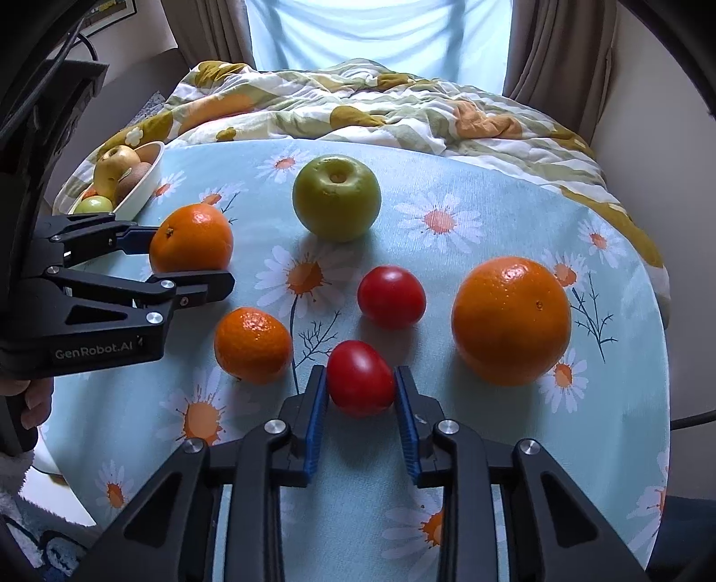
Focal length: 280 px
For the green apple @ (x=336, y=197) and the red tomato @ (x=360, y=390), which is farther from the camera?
green apple
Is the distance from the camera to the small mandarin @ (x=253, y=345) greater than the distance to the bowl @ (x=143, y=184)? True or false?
False
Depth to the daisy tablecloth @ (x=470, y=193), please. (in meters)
0.19
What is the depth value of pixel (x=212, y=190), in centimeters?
21
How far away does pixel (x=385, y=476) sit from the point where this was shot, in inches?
4
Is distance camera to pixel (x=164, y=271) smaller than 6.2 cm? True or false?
False
